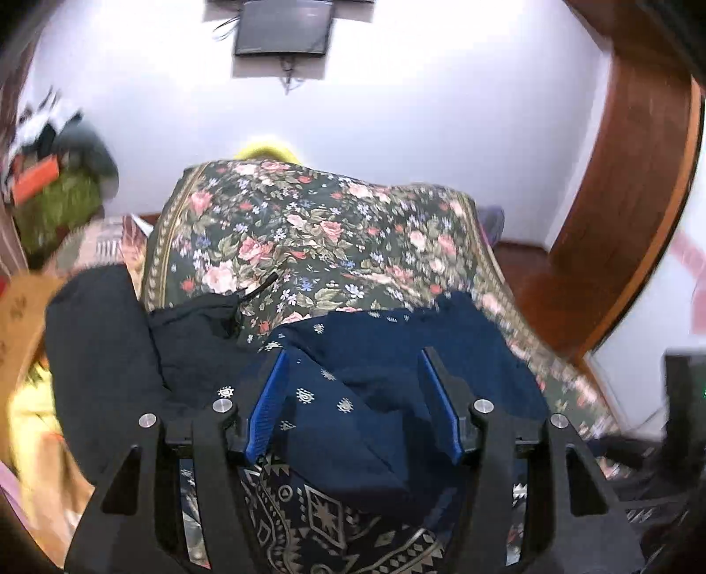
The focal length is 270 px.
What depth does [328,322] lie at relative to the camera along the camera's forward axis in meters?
0.233

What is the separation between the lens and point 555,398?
23.9cm

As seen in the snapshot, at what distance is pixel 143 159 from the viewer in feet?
3.115

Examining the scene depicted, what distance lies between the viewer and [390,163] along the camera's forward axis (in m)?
1.266

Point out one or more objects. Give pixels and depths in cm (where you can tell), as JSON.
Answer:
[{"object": "black garment", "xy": [97, 353]}, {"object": "patterned navy garment", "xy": [463, 353], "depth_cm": 22.5}]

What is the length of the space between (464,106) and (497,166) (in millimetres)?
434

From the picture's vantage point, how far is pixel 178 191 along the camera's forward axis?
0.427m

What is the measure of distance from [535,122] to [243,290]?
1776 millimetres

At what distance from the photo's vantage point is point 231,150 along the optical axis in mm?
1067

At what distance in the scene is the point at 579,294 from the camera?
4.732ft

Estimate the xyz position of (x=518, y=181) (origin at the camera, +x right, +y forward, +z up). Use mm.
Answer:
(1055, 1422, 660)

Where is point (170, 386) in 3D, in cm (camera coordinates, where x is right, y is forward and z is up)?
(-17.1, 19.8, -9.5)

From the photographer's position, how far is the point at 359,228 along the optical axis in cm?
52.8

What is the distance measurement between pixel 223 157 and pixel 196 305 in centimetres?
109.4

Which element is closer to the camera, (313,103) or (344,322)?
(344,322)

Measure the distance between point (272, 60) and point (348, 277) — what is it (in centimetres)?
109.9

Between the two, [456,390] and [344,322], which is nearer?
[456,390]

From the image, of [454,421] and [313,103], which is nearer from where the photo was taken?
[454,421]
